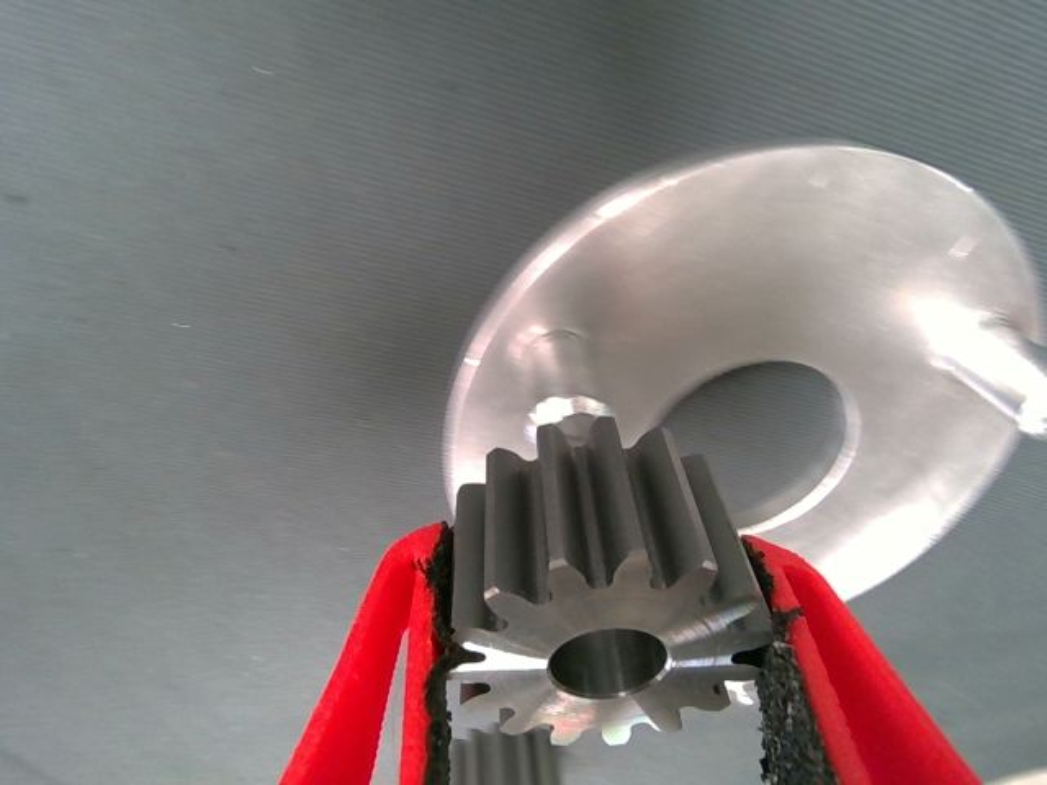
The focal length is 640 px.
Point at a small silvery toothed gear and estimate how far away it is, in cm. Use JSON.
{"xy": [609, 605], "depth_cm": 7.3}
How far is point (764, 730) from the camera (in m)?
0.078
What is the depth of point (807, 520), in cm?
16.0
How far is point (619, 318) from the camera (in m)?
0.123
